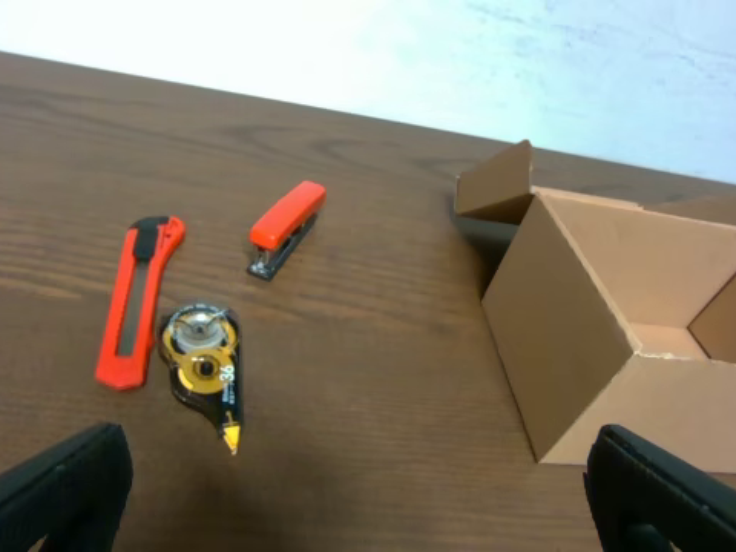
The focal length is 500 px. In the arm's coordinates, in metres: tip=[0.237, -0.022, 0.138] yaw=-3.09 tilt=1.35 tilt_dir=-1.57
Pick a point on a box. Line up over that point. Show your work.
Box: at (666, 316)
Where the gripper would land: below the picture
Error right in the picture ≈ 0.283 m
Error up in the picture ≈ 0.233 m
Picture right, in the arm's axes = (cos(yaw), sin(yaw)) = (cos(-3.09), sin(-3.09)) = (-0.999, -0.052)
Picture up, in the arm's axes = (-sin(yaw), cos(yaw)) = (0.052, -0.999)
Move = error right * picture right + error up * picture up = 0.283 * (-0.999, -0.052) + 0.233 * (0.052, -0.999) = (-0.271, -0.247) m
Goal = tip + move = (0.237, -0.022) + (-0.271, -0.247) = (-0.034, -0.269) m
Length of the move = sqrt((-0.271)^2 + (-0.247)^2) = 0.367 m
Lined up to begin with (within 0.02 m)? 0.367 >= 0.02, so no
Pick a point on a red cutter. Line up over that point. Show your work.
Red cutter: at (155, 236)
Where the gripper would land: below the picture
Error right in the picture ≈ -0.109 m
Error up in the picture ≈ 0.230 m
Picture right, in the arm's axes = (cos(yaw), sin(yaw)) = (cos(-3.09), sin(-3.09)) = (-0.999, -0.052)
Picture up, in the arm's axes = (-sin(yaw), cos(yaw)) = (0.052, -0.999)
Move = error right * picture right + error up * picture up = -0.109 * (-0.999, -0.052) + 0.230 * (0.052, -0.999) = (0.121, -0.224) m
Goal = tip + move = (0.237, -0.022) + (0.121, -0.224) = (0.358, -0.246) m
Length of the move = sqrt(0.121^2 + (-0.224)^2) = 0.255 m
Lined up to begin with (within 0.02 m)? 0.255 >= 0.02, so no
